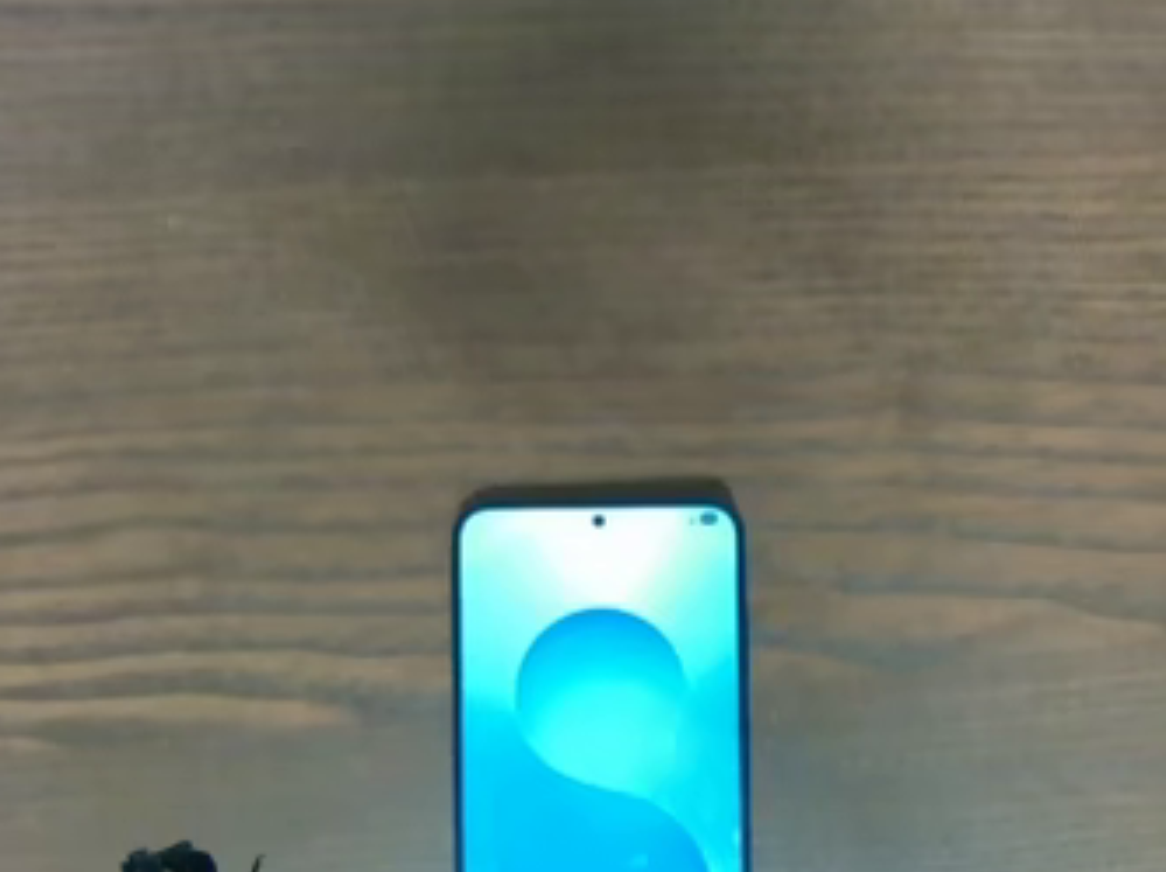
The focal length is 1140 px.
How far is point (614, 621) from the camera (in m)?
0.292
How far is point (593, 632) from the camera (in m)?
0.292
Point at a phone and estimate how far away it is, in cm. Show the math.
Location: (597, 565)
Opposite edges: (459, 801), (743, 797)
Size in the image = sqrt((743 - 459)^2 + (801 - 797)^2) = 284 px
Actual size ≈ 7.2 cm
Distance = focal length * actual size / size in the image = 1140 * 7.2 / 284 = 28.9 cm
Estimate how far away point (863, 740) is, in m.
0.305
